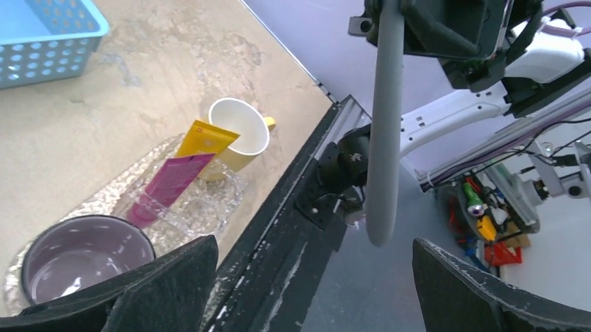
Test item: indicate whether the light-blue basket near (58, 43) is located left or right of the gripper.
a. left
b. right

a. left

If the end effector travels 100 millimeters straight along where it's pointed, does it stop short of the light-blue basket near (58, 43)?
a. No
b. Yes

b. Yes

